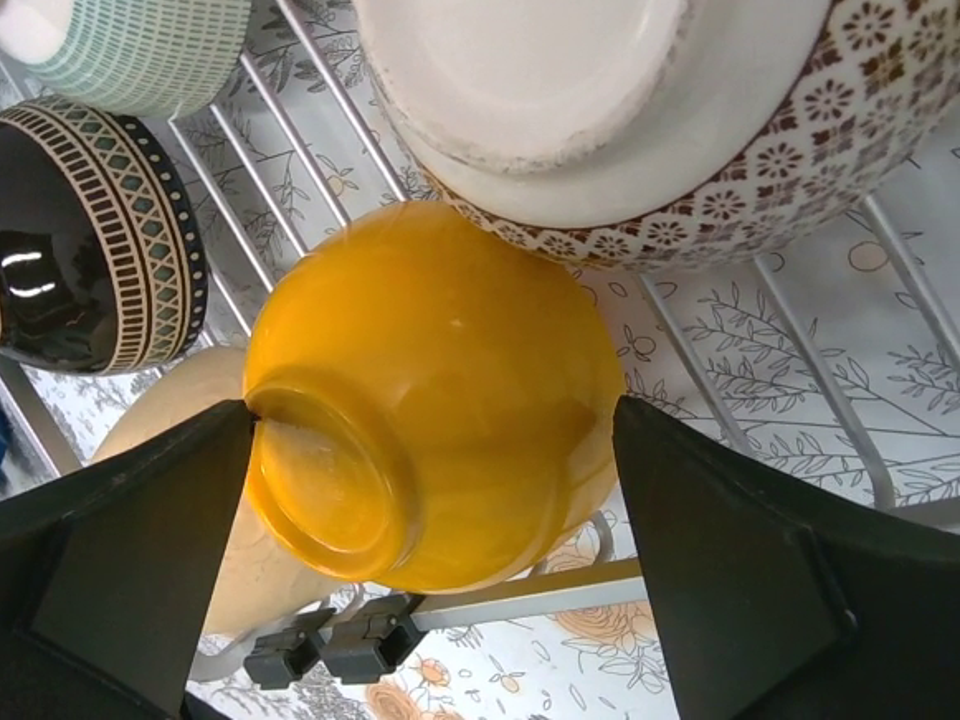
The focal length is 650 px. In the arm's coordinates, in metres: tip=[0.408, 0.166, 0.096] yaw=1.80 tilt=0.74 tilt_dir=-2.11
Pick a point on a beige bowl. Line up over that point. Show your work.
Beige bowl: pixel (261, 583)
Spot straight below the gripper: (430, 414)
Offset right in the image ~ -0.065 m
Offset up in the image ~ -0.082 m
Image right, in the arm's axes = (cos(yaw), sin(yaw)) = (cos(1.80), sin(1.80)) = (-0.227, 0.974)
Image up, in the arm's axes = (-sin(yaw), cos(yaw)) = (-0.974, -0.227)
Move = offset right * image right + offset up * image up = -0.065 * (-0.227, 0.974) + (-0.082) * (-0.974, -0.227) = (0.095, -0.045) m
New position = tip + move = (0.408, 0.166) + (0.095, -0.045) = (0.503, 0.121) m
Distance to move = sqrt(0.095**2 + (-0.045)**2) = 0.105 m
Already lined up (within 0.02 m)? 0.105 >= 0.02, so no
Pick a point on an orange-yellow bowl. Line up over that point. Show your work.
Orange-yellow bowl: pixel (433, 377)
Spot straight below the gripper: (430, 414)
Offset right in the image ~ 0.005 m
Offset up in the image ~ 0.013 m
Image right, in the arm's axes = (cos(yaw), sin(yaw)) = (cos(1.80), sin(1.80)) = (-0.227, 0.974)
Image up, in the arm's axes = (-sin(yaw), cos(yaw)) = (-0.974, -0.227)
Move = offset right * image right + offset up * image up = 0.005 * (-0.227, 0.974) + 0.013 * (-0.974, -0.227) = (-0.014, 0.002) m
New position = tip + move = (0.408, 0.166) + (-0.014, 0.002) = (0.394, 0.168) m
Distance to move = sqrt((-0.014)**2 + 0.002**2) = 0.014 m
Already lined up (within 0.02 m)? 0.014 < 0.02, so yes
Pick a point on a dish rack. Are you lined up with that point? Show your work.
Dish rack: pixel (607, 583)
Spot straight below the gripper: (430, 414)
Offset right in the image ~ 0.040 m
Offset up in the image ~ -0.043 m
Image right, in the arm's axes = (cos(yaw), sin(yaw)) = (cos(1.80), sin(1.80)) = (-0.227, 0.974)
Image up, in the arm's axes = (-sin(yaw), cos(yaw)) = (-0.974, -0.227)
Move = offset right * image right + offset up * image up = 0.040 * (-0.227, 0.974) + (-0.043) * (-0.974, -0.227) = (0.033, 0.049) m
New position = tip + move = (0.408, 0.166) + (0.033, 0.049) = (0.441, 0.215) m
Distance to move = sqrt(0.033**2 + 0.049**2) = 0.059 m
Lined up (within 0.02 m)? 0.059 >= 0.02, so no
